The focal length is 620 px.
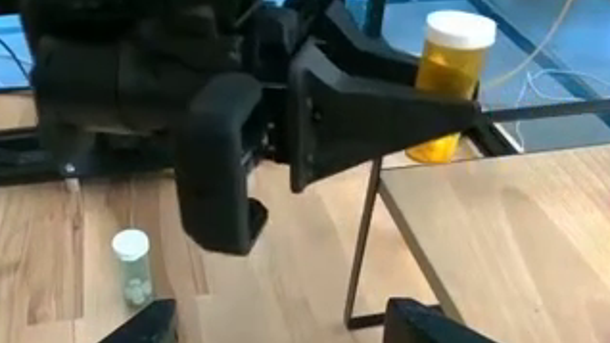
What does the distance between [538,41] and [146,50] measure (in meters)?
2.843

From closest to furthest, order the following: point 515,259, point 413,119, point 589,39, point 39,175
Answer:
point 413,119, point 515,259, point 39,175, point 589,39

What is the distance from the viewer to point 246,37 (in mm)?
277

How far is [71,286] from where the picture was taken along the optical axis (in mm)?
491

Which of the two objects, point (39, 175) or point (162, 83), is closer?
point (162, 83)

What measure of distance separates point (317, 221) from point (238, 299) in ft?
0.393

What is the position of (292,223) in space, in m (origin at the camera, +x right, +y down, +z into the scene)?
(-0.013, 0.048, 0.573)

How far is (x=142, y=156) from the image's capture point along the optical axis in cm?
61.5

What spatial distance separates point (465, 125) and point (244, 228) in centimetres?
11.2

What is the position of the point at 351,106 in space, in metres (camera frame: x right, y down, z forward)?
(0.018, -0.026, 0.255)

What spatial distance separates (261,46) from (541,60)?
2.681 meters

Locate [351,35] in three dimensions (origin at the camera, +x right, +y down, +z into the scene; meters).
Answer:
(0.021, -0.065, 0.307)

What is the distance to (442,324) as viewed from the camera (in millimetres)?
95

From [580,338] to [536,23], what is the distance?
2.967 m

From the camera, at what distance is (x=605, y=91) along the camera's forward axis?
2.563 metres

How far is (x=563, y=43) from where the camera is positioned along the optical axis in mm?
2880

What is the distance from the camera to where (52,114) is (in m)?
0.315

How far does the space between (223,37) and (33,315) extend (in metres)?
0.309

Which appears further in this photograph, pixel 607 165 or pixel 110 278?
pixel 110 278

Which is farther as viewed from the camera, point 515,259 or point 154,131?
point 515,259

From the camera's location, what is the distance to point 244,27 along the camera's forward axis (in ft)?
0.911

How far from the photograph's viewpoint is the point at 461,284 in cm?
32.1

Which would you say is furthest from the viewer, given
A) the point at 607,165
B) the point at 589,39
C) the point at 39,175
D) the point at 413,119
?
the point at 589,39
